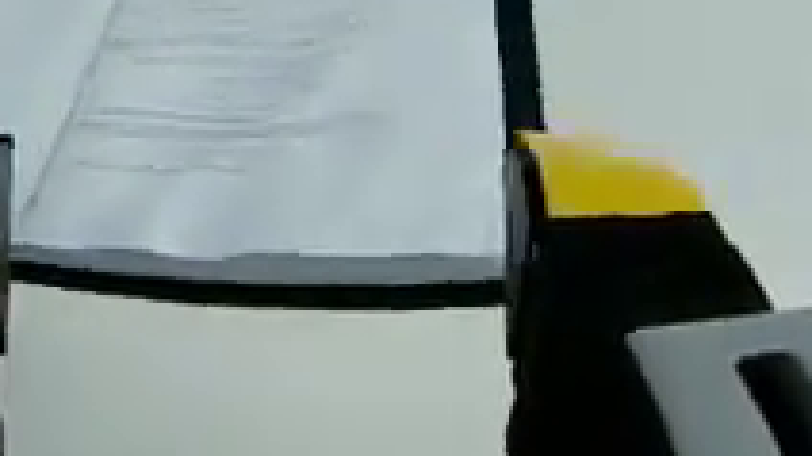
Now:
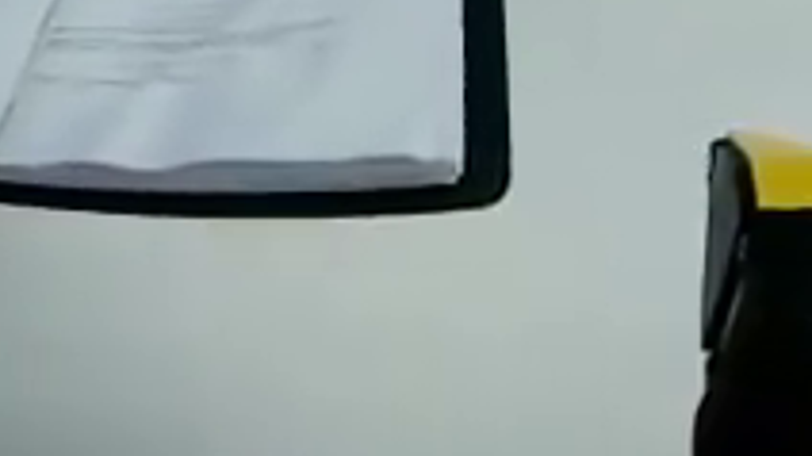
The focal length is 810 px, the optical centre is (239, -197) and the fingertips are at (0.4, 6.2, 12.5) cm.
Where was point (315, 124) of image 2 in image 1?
[363, 219]
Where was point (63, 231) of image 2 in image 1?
[97, 316]
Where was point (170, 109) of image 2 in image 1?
[214, 197]
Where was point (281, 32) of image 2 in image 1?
[325, 125]
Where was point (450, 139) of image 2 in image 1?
[492, 236]
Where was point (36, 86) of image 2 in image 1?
[68, 167]
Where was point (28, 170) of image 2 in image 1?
[63, 253]
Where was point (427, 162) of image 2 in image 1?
[469, 258]
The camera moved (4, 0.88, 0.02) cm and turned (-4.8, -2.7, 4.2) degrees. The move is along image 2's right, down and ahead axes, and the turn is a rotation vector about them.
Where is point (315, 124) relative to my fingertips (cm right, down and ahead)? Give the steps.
In image 1: (363, 219)
Lens distortion: too large to triangulate
Estimated depth ~ 25.8 cm
Right of the camera ~ 2.6 cm
Down from the camera ~ 10.9 cm
Offset = (right, down, depth) - fingertips = (2.6, 10.9, 25.8) - (0.4, 6.2, 12.5) = (2.2, 4.7, 13.3) cm
Would closing now pinch that exact spot? no
